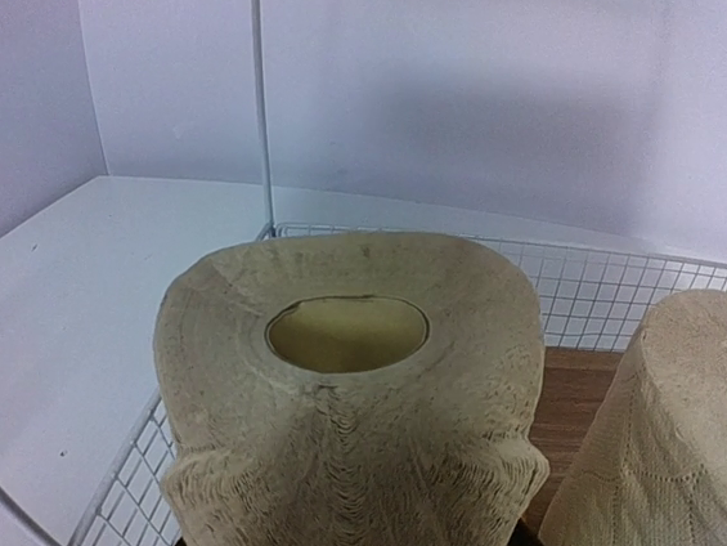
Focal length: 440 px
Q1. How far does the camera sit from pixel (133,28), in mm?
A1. The camera is 467 millimetres from pixel (133,28).

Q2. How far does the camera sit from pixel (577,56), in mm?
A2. The camera is 365 millimetres from pixel (577,56).

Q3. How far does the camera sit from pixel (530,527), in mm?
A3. The camera is 160 millimetres from pixel (530,527).

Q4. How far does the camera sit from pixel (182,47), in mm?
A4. The camera is 467 millimetres from pixel (182,47).

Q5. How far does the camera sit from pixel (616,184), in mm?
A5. The camera is 416 millimetres from pixel (616,184).

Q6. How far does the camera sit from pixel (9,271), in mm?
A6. The camera is 357 millimetres from pixel (9,271).

